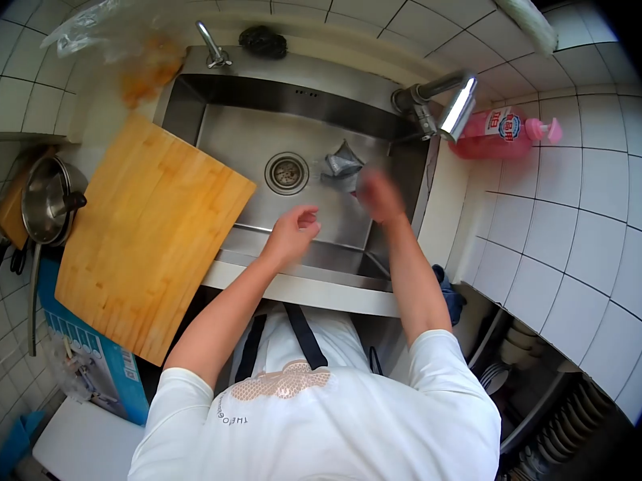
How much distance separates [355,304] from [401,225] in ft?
0.641

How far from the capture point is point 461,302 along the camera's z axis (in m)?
0.544

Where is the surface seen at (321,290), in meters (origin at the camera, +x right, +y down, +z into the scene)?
(0.002, 0.103, 0.507)

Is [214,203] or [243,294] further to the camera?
[214,203]

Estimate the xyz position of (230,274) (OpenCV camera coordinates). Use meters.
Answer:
(-0.176, 0.066, 0.454)

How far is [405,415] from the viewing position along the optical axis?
7.92 inches

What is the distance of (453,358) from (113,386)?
0.878m

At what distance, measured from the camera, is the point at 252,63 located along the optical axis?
0.381m

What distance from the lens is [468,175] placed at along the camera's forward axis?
48.8 cm

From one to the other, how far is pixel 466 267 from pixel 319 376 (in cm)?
38.7

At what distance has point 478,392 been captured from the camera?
0.199 metres

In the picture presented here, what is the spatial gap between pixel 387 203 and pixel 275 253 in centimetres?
23.0

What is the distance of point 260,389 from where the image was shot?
10.12 inches

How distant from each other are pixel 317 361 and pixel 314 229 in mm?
224

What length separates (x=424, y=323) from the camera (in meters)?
0.364

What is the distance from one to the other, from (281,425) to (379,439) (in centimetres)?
10.3

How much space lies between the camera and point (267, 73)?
38.9 centimetres

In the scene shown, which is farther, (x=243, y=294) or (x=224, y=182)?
(x=224, y=182)

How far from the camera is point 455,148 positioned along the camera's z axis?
46.2cm

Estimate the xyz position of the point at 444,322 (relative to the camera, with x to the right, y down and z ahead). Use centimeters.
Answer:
(21.0, 13.4, 36.0)
